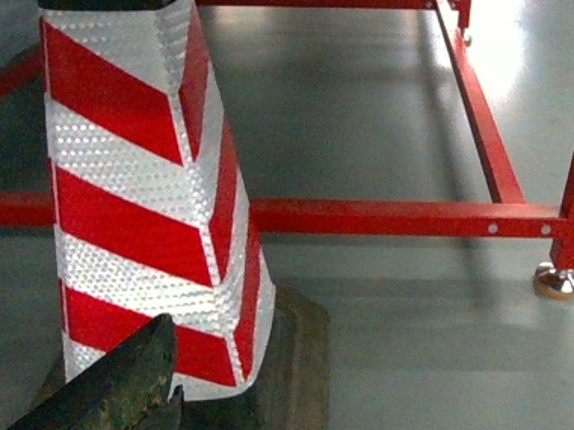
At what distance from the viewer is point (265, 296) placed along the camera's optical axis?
30.38 inches

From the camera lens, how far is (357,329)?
881 millimetres

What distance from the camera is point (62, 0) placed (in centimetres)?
49.7

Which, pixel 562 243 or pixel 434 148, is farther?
pixel 434 148

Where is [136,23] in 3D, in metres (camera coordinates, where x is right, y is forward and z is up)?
(-0.119, 0.501, 0.155)

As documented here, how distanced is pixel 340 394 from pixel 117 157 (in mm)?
425

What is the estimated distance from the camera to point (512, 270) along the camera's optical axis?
963mm

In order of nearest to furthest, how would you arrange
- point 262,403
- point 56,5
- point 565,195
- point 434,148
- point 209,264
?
point 56,5
point 209,264
point 262,403
point 565,195
point 434,148

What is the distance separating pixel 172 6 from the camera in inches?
20.50

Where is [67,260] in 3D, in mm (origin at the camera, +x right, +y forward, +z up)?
(-204, 601, -42)

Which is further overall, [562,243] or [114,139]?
[562,243]

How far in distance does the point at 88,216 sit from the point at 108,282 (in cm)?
7.1

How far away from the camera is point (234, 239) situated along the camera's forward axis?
66.6cm

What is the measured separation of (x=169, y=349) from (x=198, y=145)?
48.2cm

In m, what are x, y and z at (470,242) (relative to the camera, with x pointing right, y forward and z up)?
(0.324, 1.037, -0.048)

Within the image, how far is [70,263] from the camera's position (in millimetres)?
602

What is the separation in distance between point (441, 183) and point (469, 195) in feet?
0.23

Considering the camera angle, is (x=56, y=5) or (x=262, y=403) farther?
(x=262, y=403)

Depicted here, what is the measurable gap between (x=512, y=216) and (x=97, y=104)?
589mm

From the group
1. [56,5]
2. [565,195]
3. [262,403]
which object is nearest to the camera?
[56,5]

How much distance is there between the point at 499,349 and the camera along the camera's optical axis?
824mm

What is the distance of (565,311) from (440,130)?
65.7 centimetres

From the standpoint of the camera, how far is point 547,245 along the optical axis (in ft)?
3.32
